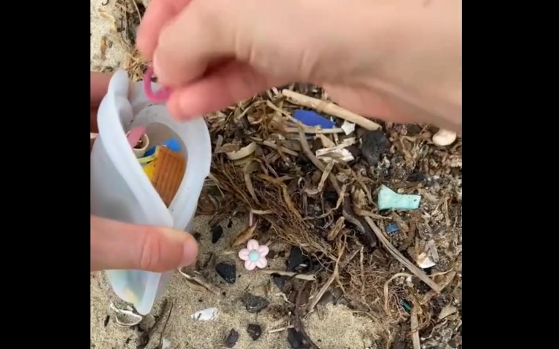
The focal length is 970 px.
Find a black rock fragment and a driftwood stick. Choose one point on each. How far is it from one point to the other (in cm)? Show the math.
Black rock fragment: at (374, 145), depth: about 74.8 cm
Driftwood stick: at (329, 108), depth: about 75.5 cm
Offset across the image: about 4.5 cm
Depth offset = 75.5 - 74.8 = 0.7 cm
Total distance = sqrt(offset across the image^2 + depth offset^2) = sqrt(4.5^2 + 0.7^2) = 4.6 cm
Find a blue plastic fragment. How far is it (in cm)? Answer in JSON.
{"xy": [312, 119], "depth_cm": 75.8}
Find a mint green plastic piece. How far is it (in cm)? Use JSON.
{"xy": [397, 200], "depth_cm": 73.5}
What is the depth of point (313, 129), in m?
0.753
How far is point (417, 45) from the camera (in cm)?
51.1
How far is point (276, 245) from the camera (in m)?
0.731
